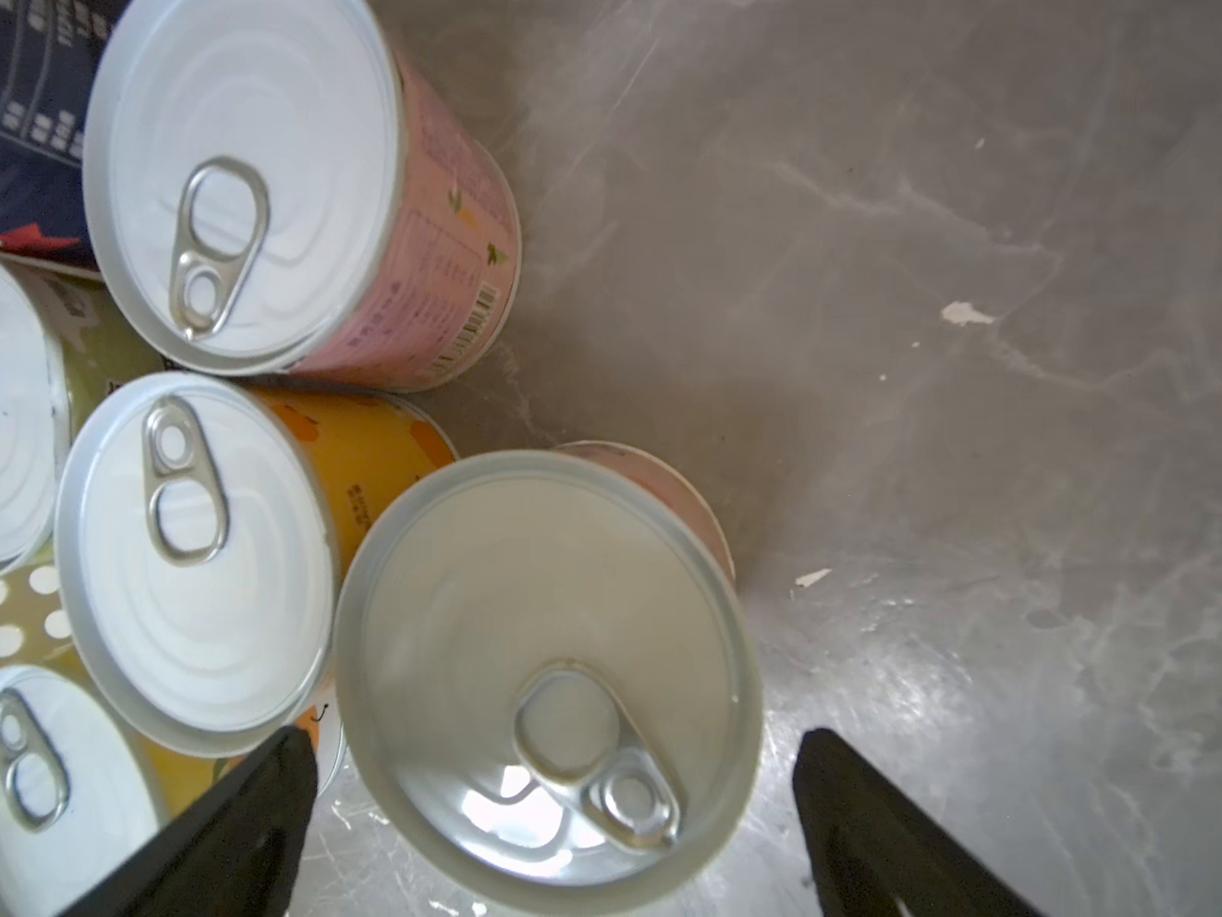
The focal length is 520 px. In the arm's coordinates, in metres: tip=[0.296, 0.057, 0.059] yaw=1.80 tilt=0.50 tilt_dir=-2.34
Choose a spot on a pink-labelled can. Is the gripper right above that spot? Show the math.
Pink-labelled can: pixel (550, 676)
Where the gripper would land: (548, 756)
Offset right in the image ≈ 0.002 m
Offset up in the image ≈ 0.017 m
Image right, in the arm's axes = (cos(yaw), sin(yaw)) = (cos(1.80), sin(1.80)) = (-0.227, 0.974)
Image up, in the arm's axes = (-sin(yaw), cos(yaw)) = (-0.974, -0.227)
Move = offset right * image right + offset up * image up = 0.002 * (-0.227, 0.974) + 0.017 * (-0.974, -0.227) = (-0.017, -0.002) m
New position = tip + move = (0.296, 0.057) + (-0.017, -0.002) = (0.279, 0.055) m
Distance to move = sqrt((-0.017)^2 + (-0.002)^2) = 0.017 m
Lined up (within 0.02 m)? 0.017 < 0.02, so yes
